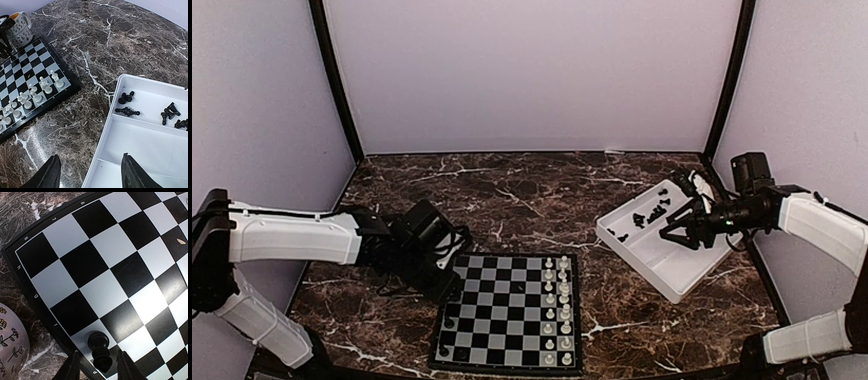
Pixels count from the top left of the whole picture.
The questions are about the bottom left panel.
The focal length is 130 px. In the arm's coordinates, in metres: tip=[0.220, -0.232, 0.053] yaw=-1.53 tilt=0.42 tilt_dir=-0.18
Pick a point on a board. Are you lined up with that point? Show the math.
Board: pixel (130, 270)
Going straight down, the gripper lands at: (98, 357)
Offset right in the picture ~ 0.032 m
Offset up in the picture ~ 0.068 m
Picture right, in the arm's axes = (cos(yaw), sin(yaw)) = (cos(-1.53), sin(-1.53)) = (0.041, -0.999)
Picture up, in the arm's axes = (-sin(yaw), cos(yaw)) = (0.999, 0.041)
Move = offset right * picture right + offset up * picture up = 0.032 * (0.041, -0.999) + 0.068 * (0.999, 0.041) = (0.069, -0.029) m
New position = tip + move = (0.220, -0.232) + (0.069, -0.029) = (0.289, -0.261) m
Distance to move = sqrt(0.069**2 + (-0.029)**2) = 0.075 m
Lined up (within 0.02 m)? 0.075 >= 0.02, so no
